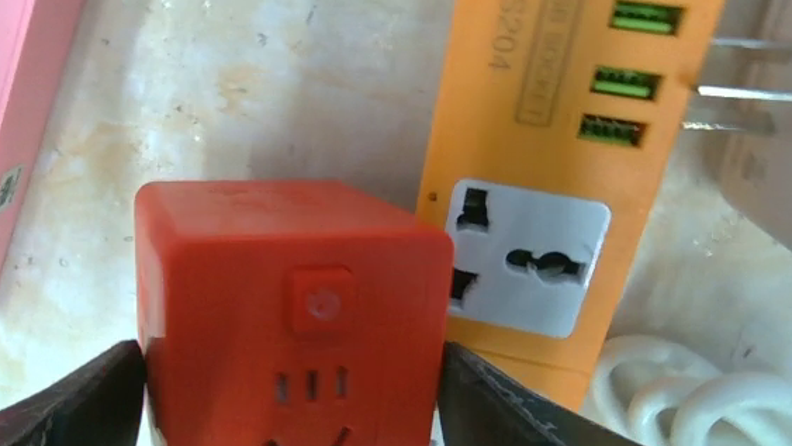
<question>Find the distance between the red cube adapter near (293, 272) and the camera. I need it in inches. Roughly is fine. Leave out the unit.</question>
<answer>5</answer>
